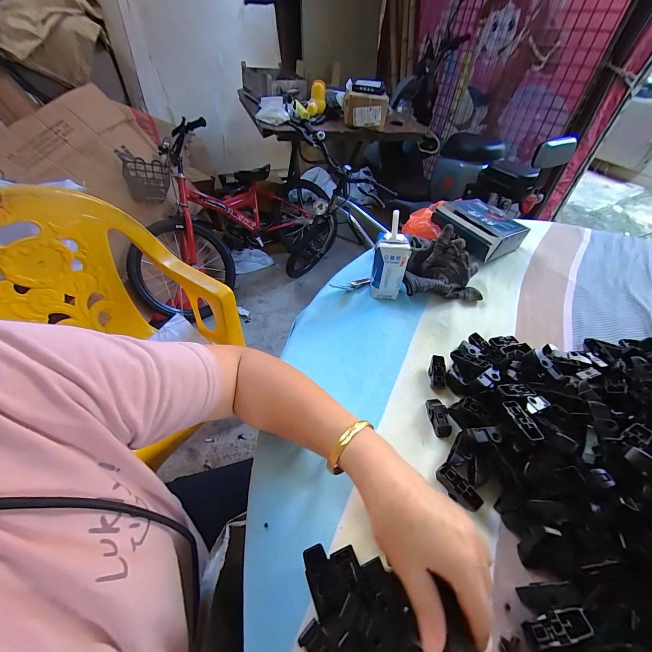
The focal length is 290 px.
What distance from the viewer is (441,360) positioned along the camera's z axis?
39.3cm

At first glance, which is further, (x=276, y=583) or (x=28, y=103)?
(x=28, y=103)

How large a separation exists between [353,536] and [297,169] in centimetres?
262.6

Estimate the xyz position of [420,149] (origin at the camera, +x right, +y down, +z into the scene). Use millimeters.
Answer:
(756, -1409, 2326)

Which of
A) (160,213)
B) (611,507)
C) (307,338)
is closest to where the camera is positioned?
(611,507)

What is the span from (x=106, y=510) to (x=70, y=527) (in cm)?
2.2

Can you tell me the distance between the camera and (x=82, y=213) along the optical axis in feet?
2.580

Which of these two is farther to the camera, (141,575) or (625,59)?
(625,59)

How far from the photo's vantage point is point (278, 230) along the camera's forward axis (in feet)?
6.304

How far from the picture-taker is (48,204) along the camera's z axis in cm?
74.2

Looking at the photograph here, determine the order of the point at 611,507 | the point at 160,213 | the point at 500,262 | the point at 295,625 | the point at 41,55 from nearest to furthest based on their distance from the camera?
the point at 295,625
the point at 611,507
the point at 500,262
the point at 160,213
the point at 41,55

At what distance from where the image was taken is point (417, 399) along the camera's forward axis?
37.0 centimetres

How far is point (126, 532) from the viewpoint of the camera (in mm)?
209

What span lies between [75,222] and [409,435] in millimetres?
984

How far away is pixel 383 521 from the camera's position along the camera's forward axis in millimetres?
208

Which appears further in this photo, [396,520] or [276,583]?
[276,583]

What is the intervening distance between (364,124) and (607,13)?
4.964 feet

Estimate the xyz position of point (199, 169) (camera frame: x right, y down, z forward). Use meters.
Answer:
(-0.946, -1.172, 2.171)

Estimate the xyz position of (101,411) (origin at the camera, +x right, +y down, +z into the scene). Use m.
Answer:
(-0.155, 0.059, 0.200)

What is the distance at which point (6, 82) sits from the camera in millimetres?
1595

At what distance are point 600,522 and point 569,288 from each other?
0.431 metres

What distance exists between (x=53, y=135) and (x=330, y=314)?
5.896 ft

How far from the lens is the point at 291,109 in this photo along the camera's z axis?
148.3cm
